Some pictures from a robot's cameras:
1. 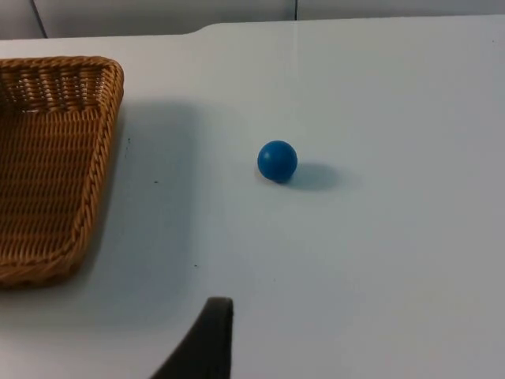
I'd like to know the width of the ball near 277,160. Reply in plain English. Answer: Something like 4.1 centimetres.
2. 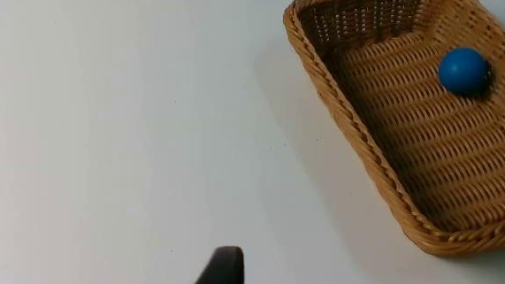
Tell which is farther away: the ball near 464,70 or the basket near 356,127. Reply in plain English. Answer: The ball, I'd say.
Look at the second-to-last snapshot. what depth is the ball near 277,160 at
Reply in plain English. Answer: That's 49.3 centimetres.
